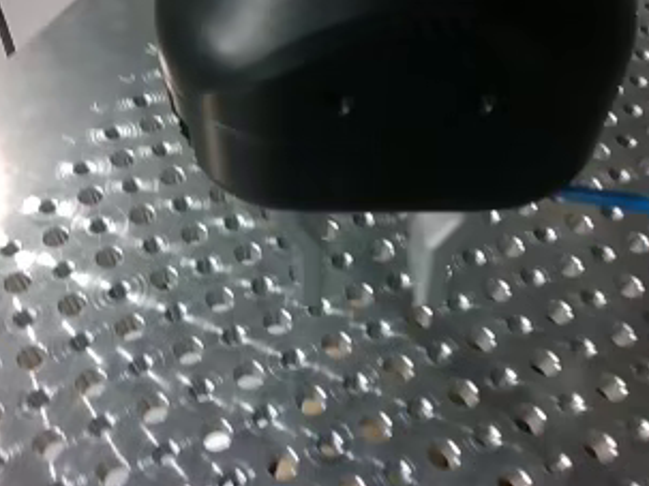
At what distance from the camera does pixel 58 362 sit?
0.189m

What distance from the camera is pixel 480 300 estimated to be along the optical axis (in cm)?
20.9

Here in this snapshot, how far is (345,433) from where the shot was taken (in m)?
0.181

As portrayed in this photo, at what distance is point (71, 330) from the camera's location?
0.196m

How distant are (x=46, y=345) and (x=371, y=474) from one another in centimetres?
10.2

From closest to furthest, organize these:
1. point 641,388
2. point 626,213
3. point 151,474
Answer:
1. point 151,474
2. point 641,388
3. point 626,213

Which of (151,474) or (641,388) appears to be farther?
(641,388)

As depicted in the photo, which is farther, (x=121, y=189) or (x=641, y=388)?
(x=121, y=189)

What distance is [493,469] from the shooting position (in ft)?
0.581

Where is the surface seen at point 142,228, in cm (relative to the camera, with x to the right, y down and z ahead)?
(-6.1, -0.5, 22.0)

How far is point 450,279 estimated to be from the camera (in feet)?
0.699

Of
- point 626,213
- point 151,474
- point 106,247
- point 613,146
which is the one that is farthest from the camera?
point 613,146

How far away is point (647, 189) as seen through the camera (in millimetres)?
243

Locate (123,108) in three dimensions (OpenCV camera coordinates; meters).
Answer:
(-0.078, -0.052, 0.254)

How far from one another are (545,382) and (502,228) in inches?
2.28

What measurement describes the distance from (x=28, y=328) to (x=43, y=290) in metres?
0.014

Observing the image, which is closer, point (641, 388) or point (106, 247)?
point (641, 388)

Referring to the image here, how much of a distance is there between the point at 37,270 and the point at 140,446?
70mm

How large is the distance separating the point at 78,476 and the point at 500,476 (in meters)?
0.113

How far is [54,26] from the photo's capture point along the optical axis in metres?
0.281

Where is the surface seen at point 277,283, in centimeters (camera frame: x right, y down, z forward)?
(-1.5, 1.3, 20.9)

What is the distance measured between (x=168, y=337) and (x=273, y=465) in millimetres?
51

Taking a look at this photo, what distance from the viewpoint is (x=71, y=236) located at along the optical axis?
216 mm
